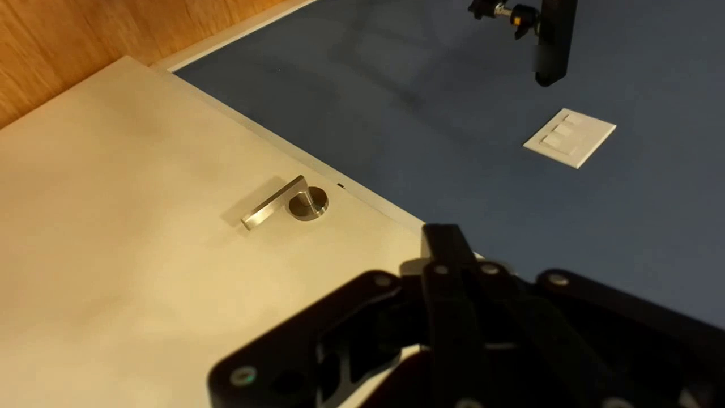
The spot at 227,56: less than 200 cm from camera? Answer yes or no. yes
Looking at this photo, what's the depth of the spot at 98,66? Maybe 113.0 cm.
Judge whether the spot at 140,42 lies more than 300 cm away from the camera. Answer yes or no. no
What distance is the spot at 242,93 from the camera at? About 113.1 cm from the camera.
